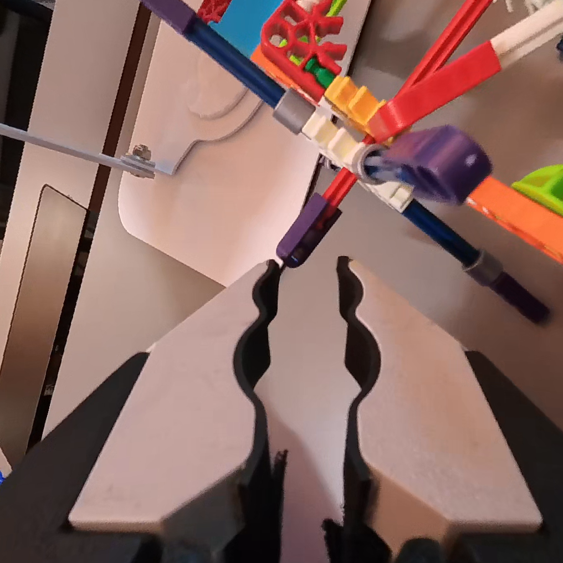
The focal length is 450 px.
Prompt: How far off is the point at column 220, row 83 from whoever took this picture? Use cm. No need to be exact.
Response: It's 25 cm away.

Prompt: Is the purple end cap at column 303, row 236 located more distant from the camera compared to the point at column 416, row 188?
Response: yes

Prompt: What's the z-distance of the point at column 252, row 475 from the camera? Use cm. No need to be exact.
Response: It's about 7 cm away.

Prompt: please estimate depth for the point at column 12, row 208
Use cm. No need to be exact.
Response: That's 47 cm.

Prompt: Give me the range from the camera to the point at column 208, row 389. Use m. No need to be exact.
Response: The point at column 208, row 389 sits about 0.08 m away.

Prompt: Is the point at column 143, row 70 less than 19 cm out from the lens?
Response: no

